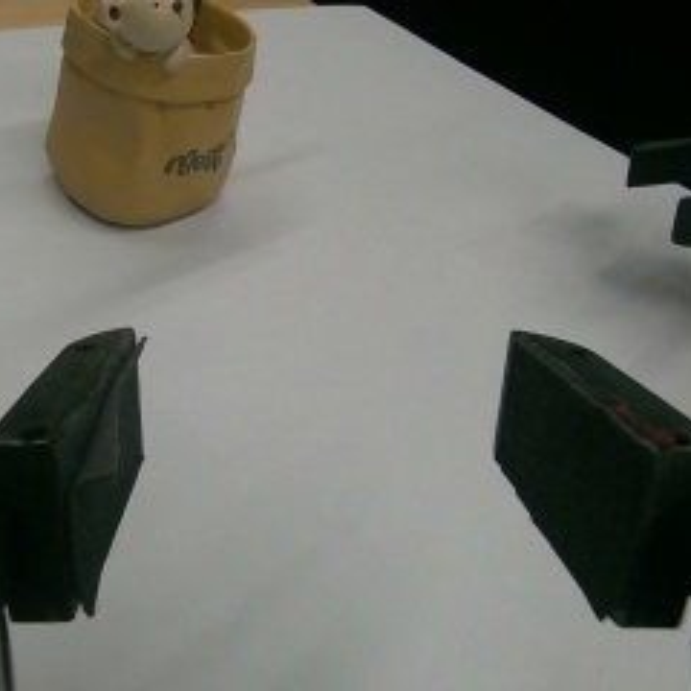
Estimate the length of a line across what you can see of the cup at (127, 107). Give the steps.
True size ≈ 7.6 cm
Endpoints: (56, 96), (237, 125)
Size in the image = √((237 - 56)² + (125 - 96)²) = 183 px
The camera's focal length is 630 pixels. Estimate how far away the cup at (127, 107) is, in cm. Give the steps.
Distance = focal length · true size / size in the image = 630 · 7.6 / 183 = 26.2 cm
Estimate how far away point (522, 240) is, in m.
0.367
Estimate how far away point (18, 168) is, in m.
0.291
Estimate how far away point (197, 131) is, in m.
0.258
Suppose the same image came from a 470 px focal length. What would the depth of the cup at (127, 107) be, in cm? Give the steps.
Distance = focal length · true size / size in the image = 470 · 7.6 / 183 = 19.5 cm
